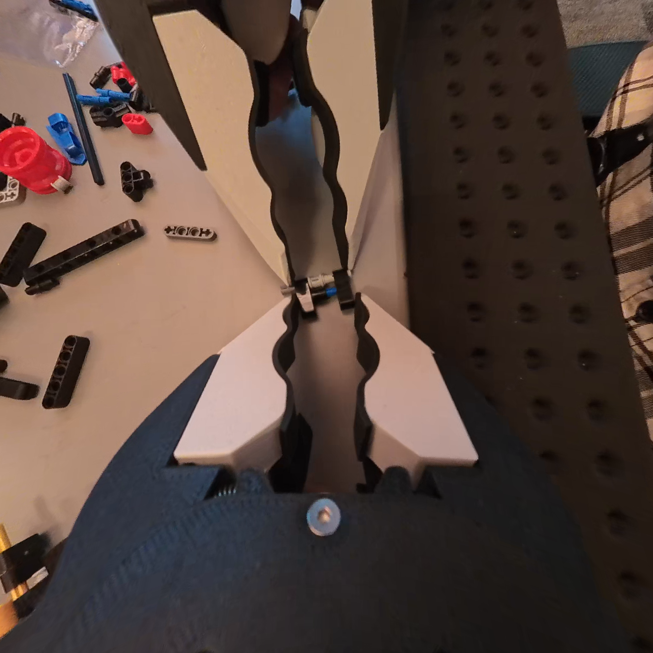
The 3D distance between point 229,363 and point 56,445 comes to 5 inches.
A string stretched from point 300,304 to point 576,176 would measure 6 inches.
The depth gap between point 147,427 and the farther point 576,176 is 3 inches.
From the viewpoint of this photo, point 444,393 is 3 inches away.
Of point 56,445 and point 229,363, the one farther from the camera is point 56,445.
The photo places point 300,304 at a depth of 6 inches.
